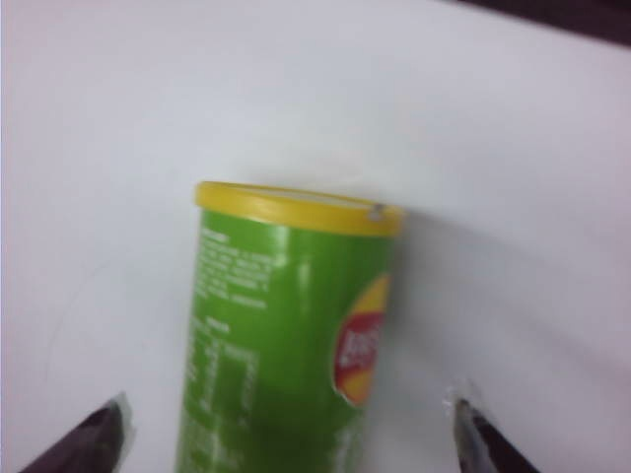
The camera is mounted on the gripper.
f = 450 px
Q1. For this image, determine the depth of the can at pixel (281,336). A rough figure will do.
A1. The camera is 13 cm from the can at pixel (281,336).

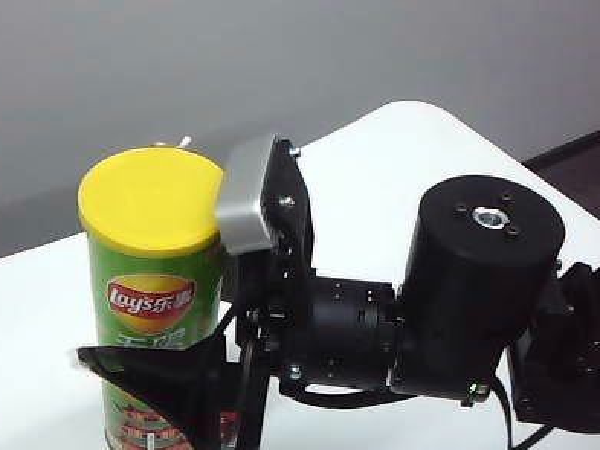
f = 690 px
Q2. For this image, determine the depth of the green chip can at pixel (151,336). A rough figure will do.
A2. The camera is 32 cm from the green chip can at pixel (151,336).

